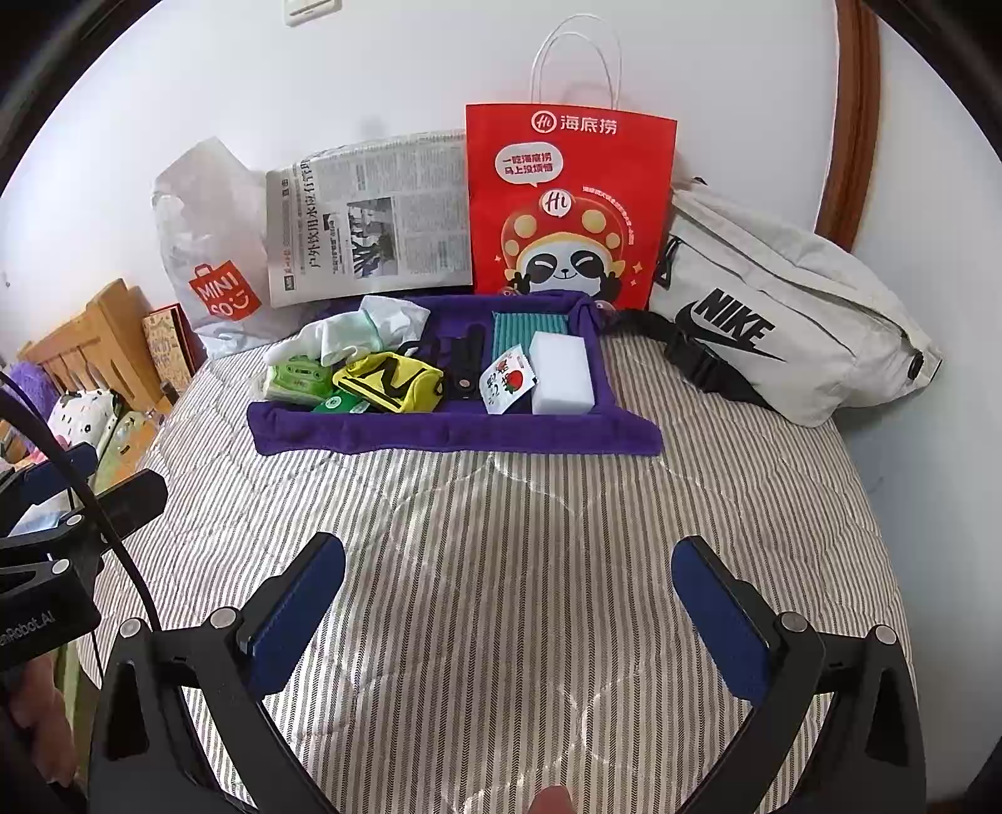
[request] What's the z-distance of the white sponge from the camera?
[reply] 346 millimetres.
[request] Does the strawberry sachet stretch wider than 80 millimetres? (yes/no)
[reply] No.
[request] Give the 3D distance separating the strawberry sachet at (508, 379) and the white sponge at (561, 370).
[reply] 51 millimetres.
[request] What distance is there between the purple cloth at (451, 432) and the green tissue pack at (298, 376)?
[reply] 177 millimetres.
